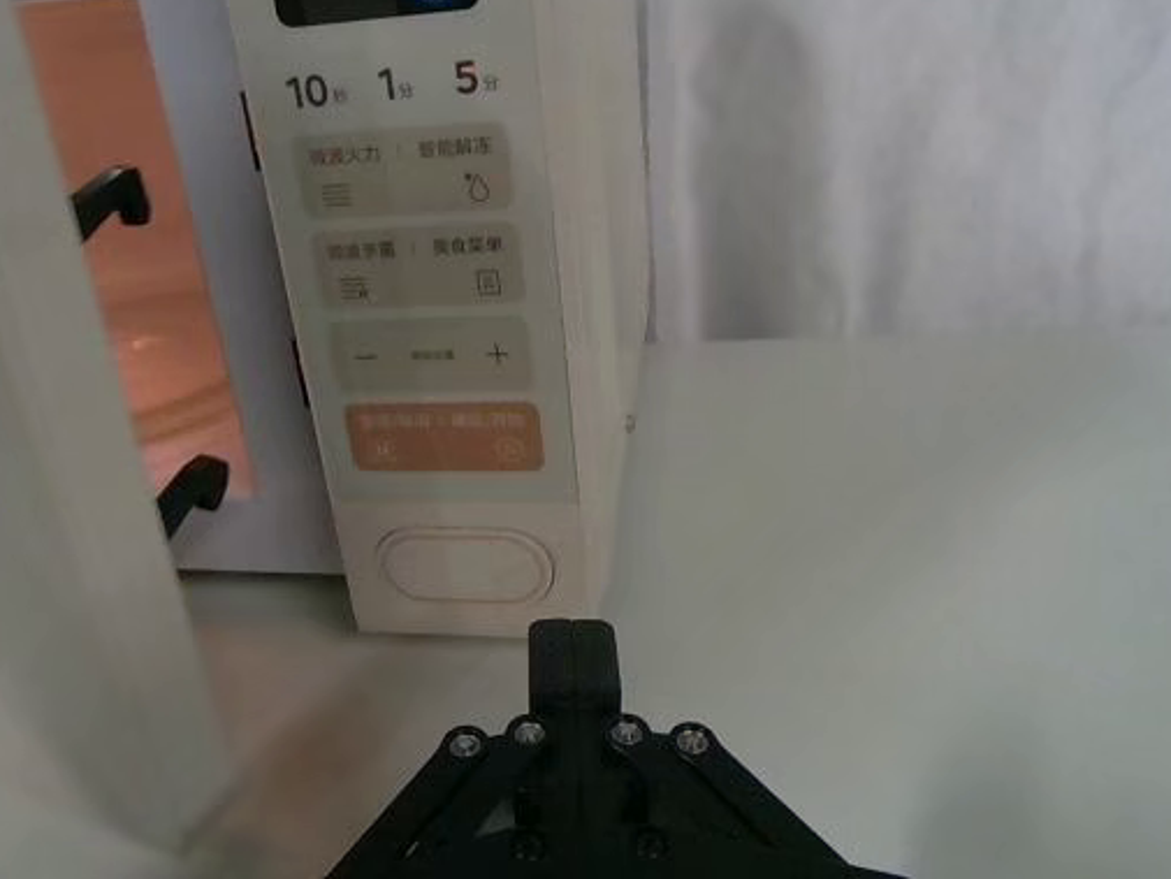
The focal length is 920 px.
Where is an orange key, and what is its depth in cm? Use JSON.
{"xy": [446, 439], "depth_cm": 27.0}
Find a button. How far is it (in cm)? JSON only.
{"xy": [464, 564], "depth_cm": 28.8}
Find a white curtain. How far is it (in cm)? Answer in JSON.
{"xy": [944, 42], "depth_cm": 52.4}
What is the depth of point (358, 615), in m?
0.304
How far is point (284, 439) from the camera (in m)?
0.295
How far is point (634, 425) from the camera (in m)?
0.445
